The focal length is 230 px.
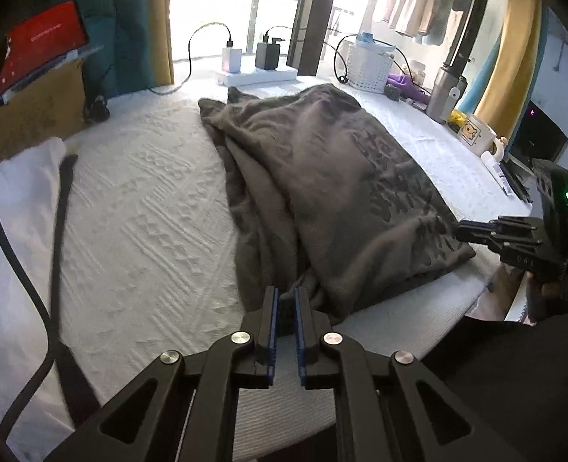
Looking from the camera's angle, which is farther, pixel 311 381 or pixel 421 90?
pixel 421 90

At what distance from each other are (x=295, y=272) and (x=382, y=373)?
0.09m

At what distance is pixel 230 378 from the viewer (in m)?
0.06

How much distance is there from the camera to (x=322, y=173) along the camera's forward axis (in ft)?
0.60

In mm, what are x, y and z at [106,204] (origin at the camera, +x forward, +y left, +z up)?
(171, 171, 26)

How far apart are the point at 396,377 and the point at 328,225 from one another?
107mm

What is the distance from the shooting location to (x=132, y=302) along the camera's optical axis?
12.8 cm

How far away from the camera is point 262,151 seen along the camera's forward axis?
0.637 feet

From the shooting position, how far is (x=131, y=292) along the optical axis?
0.13 meters

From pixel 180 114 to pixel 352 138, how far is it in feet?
0.83

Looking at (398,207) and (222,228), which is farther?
(398,207)

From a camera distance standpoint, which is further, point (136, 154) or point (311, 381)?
point (136, 154)

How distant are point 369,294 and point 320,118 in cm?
21.9

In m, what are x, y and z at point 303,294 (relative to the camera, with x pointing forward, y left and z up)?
(0.104, -0.009, -0.030)

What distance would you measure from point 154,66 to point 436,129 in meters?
0.65

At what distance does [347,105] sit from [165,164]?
280 mm

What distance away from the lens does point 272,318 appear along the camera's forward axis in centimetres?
8.8

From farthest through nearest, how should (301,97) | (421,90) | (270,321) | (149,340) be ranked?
(421,90) → (301,97) → (149,340) → (270,321)

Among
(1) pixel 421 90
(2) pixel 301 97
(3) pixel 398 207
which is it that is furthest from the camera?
(1) pixel 421 90

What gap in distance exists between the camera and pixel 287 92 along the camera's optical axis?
0.40 metres

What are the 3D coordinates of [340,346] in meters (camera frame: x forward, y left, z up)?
(0.070, -0.019, -0.040)

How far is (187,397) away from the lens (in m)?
0.06

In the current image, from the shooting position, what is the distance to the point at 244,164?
0.19 metres
